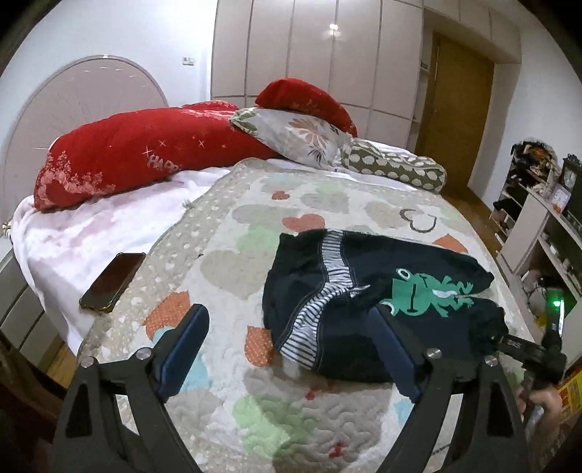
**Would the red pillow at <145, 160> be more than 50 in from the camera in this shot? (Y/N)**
N

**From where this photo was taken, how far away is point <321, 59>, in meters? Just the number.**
1.557

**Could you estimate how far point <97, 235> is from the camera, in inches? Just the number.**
15.6

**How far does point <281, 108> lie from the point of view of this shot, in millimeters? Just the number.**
760

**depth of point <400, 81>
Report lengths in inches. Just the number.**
58.8

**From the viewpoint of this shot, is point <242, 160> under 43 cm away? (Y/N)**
N

